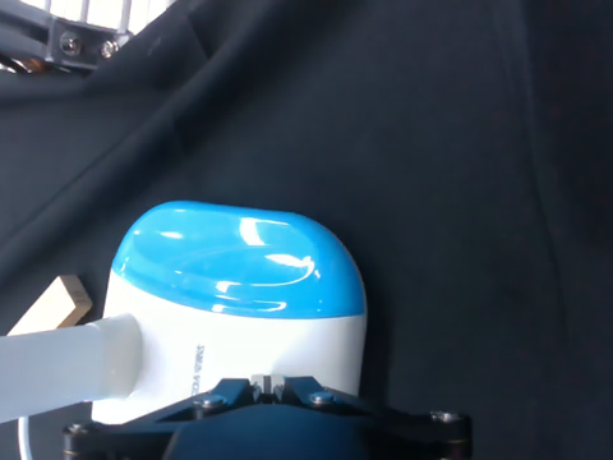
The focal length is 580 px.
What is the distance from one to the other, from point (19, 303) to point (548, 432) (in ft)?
1.081

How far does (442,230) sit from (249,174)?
10.6cm

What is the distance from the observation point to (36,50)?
0.341m

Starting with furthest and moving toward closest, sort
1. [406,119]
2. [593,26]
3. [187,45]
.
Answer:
1. [187,45]
2. [406,119]
3. [593,26]

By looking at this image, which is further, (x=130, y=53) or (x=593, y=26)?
(x=130, y=53)

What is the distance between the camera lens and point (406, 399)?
262mm

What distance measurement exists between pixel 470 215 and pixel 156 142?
176 millimetres

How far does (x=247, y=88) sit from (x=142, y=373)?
0.518 feet

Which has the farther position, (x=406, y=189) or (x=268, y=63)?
(x=268, y=63)

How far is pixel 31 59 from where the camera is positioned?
345mm

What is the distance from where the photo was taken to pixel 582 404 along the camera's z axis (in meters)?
0.229

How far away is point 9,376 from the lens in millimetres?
237

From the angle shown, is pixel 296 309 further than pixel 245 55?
No

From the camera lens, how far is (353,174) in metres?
0.279

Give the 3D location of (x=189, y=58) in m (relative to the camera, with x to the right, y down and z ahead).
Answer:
(-0.065, -0.096, 0.319)

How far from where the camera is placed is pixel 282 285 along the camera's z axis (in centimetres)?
26.8

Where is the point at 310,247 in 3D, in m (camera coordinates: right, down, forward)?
(0.002, 0.008, 0.267)

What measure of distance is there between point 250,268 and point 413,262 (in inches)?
3.01

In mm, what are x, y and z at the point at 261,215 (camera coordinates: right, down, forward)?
(-22, -7, 285)

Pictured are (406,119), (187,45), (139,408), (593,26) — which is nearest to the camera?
(593,26)

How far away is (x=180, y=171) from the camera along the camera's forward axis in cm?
32.5

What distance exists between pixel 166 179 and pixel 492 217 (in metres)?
0.180

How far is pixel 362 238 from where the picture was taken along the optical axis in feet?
0.904
